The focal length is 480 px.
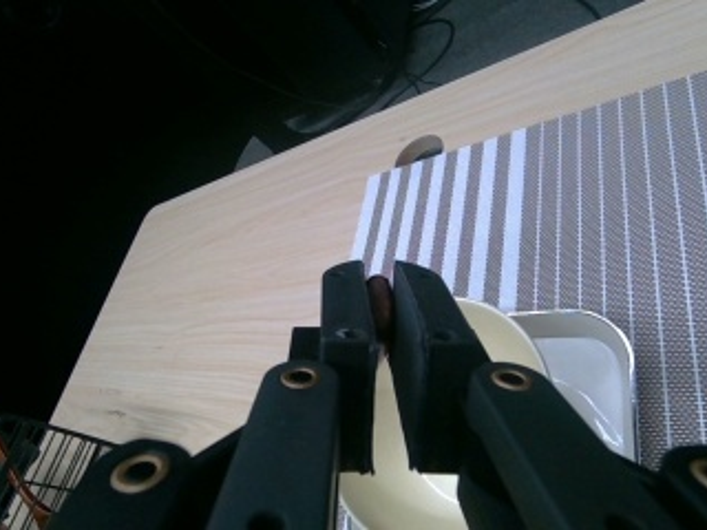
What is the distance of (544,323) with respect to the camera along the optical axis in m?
0.278

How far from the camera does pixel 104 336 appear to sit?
673mm

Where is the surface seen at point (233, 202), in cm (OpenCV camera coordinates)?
(-16.0, -8.3, 62.7)

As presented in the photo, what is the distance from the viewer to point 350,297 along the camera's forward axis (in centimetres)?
9.3

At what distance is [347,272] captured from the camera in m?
0.111

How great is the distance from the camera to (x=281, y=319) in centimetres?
44.4

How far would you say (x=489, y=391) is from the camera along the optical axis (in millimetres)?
69

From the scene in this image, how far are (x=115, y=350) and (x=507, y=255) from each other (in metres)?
0.535

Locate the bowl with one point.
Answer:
[487, 332]

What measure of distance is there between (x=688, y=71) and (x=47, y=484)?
0.746 meters

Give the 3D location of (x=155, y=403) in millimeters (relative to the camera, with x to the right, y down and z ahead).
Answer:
(-215, 150, 509)

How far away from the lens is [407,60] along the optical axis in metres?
1.801

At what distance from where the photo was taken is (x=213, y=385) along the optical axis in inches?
18.13

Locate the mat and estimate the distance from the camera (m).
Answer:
(657,199), 0.287 m

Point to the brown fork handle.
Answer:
(381, 301)

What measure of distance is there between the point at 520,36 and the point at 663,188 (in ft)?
4.624

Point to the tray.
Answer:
[591, 354]

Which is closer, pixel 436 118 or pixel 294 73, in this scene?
pixel 436 118

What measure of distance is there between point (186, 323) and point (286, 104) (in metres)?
1.350

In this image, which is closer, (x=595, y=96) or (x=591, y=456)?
(x=591, y=456)

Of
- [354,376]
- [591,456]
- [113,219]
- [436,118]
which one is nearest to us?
[591,456]
